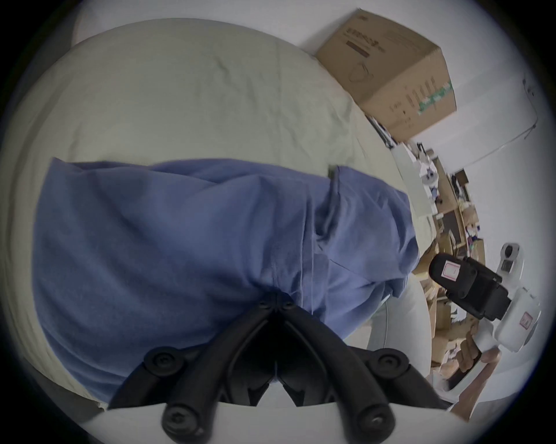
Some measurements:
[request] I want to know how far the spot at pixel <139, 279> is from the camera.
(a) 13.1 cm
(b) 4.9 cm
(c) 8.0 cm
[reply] c
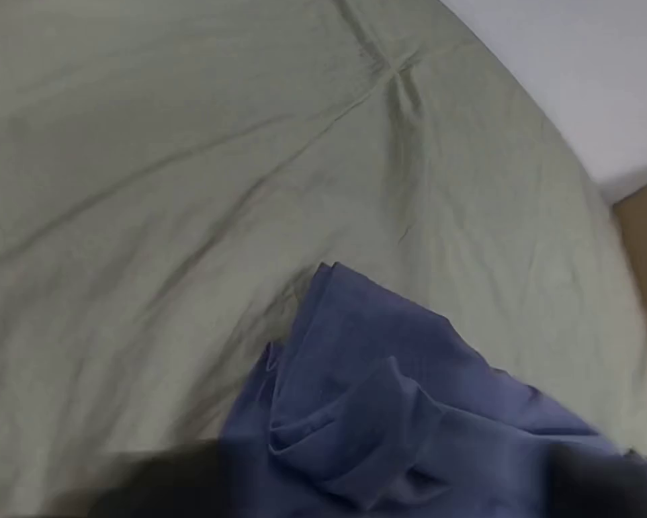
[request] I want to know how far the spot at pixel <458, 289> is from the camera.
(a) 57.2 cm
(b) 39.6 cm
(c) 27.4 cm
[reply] c
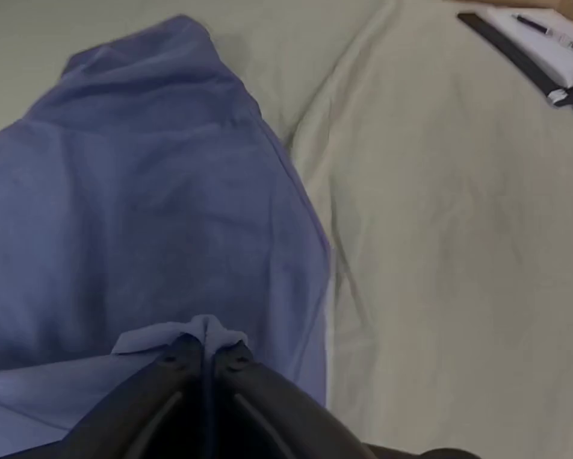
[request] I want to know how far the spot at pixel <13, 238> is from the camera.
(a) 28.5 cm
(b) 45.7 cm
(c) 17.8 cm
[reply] c
